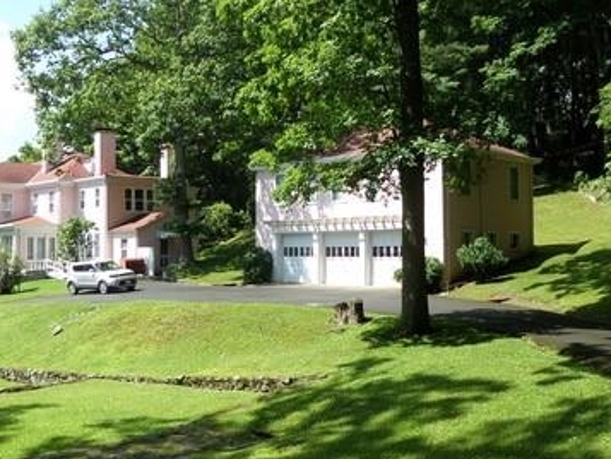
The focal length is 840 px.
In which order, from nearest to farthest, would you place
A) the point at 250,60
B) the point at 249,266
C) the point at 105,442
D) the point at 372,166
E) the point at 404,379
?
the point at 105,442 < the point at 404,379 < the point at 372,166 < the point at 250,60 < the point at 249,266

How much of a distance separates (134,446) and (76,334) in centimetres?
1634

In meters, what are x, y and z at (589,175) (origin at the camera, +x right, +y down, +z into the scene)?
(18.16, -3.48, 55.37)

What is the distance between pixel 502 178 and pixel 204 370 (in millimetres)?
20823

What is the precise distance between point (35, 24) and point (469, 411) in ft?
146

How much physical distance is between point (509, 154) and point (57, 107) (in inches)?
1104

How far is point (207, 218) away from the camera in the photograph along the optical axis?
52713mm

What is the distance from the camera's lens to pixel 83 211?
57123mm

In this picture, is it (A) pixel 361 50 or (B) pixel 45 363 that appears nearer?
(A) pixel 361 50

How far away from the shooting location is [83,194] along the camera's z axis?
5714cm

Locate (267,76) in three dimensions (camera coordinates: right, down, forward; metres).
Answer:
(-0.96, -3.87, 21.14)

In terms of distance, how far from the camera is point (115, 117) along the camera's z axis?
52.2 m

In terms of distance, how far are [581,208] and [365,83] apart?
3100 centimetres

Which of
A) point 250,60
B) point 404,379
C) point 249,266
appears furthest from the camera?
point 249,266

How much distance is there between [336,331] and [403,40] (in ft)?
25.8

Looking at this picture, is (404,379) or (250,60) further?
(250,60)

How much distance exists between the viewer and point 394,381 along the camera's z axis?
49.3ft

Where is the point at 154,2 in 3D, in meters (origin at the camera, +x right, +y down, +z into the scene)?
(-9.01, -13.58, 49.56)

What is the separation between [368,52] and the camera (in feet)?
65.7

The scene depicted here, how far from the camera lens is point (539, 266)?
1345 inches

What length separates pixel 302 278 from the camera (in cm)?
3898

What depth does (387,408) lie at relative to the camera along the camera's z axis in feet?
42.4

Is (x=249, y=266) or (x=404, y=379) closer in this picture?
(x=404, y=379)
